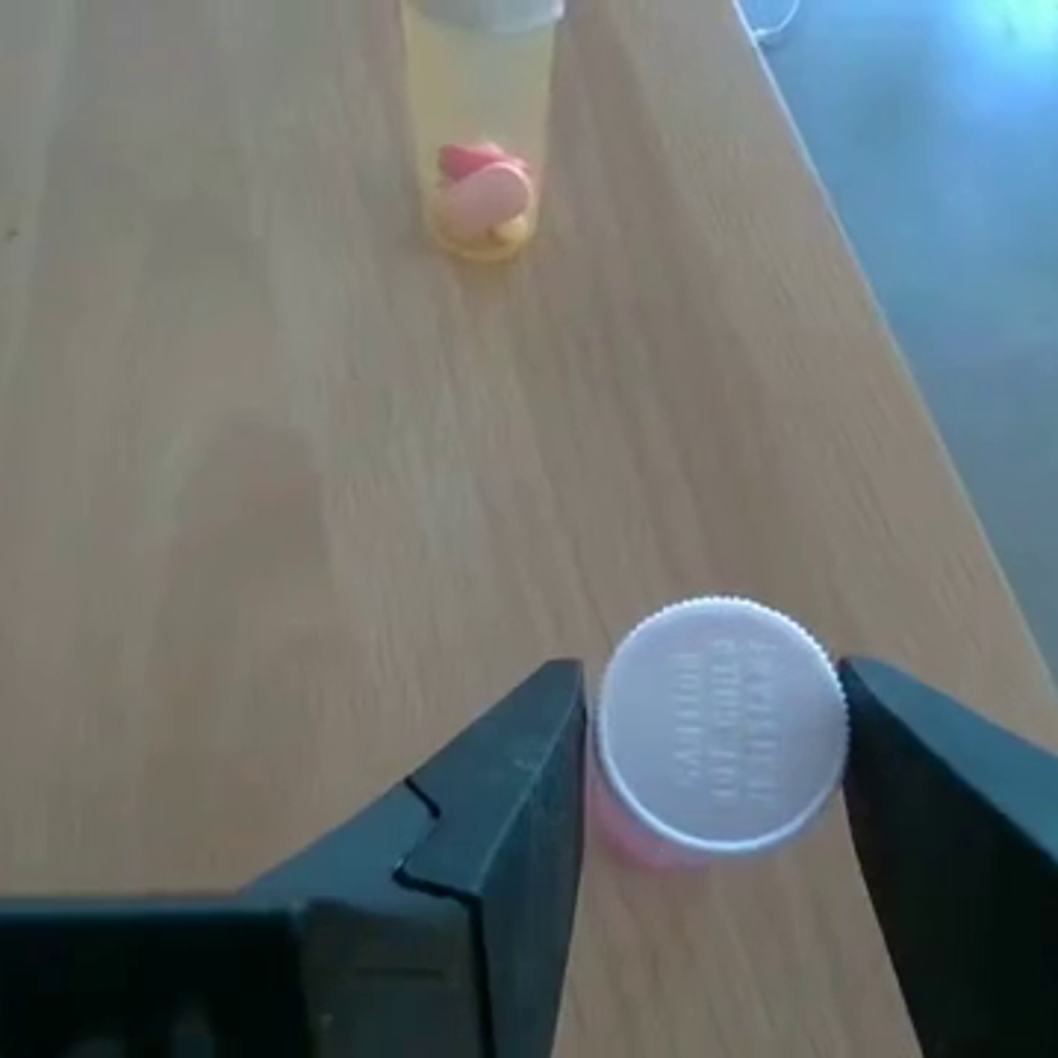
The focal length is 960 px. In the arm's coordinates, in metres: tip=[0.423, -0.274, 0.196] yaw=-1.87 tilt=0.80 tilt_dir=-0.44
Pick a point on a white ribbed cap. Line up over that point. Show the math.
White ribbed cap: pixel (711, 741)
Going straight down, the gripper lands at: (730, 697)
Gap right in the image ~ -0.005 m
Gap up in the image ~ -0.008 m
Image right, in the arm's axes = (cos(yaw), sin(yaw)) = (cos(-1.87), sin(-1.87)) = (-0.295, -0.956)
Image up, in the arm's axes = (-sin(yaw), cos(yaw)) = (0.956, -0.295)
Move = gap right * image right + gap up * image up = -0.005 * (-0.295, -0.956) + (-0.008) * (0.956, -0.295) = (-0.006, 0.007) m
New position = tip + move = (0.423, -0.274) + (-0.006, 0.007) = (0.417, -0.267) m
Distance to move = sqrt((-0.006)**2 + 0.007**2) = 0.009 m
Lined up to begin with (within 0.02 m)? 0.009 < 0.02, so yes
